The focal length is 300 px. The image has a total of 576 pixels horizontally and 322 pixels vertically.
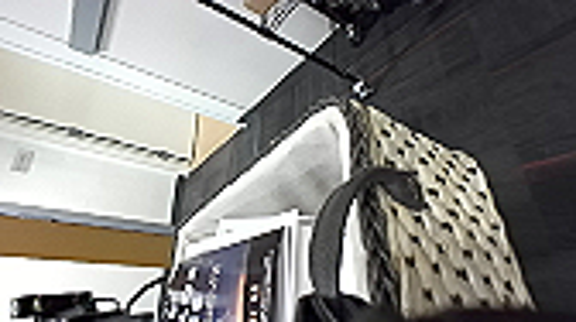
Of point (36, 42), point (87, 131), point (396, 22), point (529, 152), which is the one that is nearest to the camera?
point (529, 152)

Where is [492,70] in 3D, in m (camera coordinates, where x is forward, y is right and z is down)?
(0.976, 0.698, -0.308)

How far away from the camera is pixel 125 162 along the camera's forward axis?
335.2 cm

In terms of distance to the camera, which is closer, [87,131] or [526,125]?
[526,125]

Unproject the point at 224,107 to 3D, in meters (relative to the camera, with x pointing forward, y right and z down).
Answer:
(2.270, -0.417, -0.424)

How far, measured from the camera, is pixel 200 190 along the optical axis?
10.174 feet

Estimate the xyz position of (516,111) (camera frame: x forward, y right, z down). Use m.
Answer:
(0.891, 0.709, -0.157)

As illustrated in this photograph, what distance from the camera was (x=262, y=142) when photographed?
2190mm

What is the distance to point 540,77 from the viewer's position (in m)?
0.861

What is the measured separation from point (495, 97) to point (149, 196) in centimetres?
334.2

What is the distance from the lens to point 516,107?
2.931 feet

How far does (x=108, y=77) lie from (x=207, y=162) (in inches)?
52.30

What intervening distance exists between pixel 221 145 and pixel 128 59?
4.075ft

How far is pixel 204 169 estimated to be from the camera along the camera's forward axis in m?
3.168

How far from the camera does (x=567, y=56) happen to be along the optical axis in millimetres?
820

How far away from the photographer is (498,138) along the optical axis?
0.910m

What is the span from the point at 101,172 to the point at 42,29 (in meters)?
1.888

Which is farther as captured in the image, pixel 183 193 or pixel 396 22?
pixel 183 193

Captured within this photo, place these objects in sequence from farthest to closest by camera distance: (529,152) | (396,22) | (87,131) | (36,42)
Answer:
(87,131), (36,42), (396,22), (529,152)

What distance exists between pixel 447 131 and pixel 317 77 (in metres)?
0.931

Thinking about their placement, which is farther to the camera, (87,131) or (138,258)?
(87,131)

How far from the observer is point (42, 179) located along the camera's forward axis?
285.7 centimetres

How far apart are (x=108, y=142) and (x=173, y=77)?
1733mm
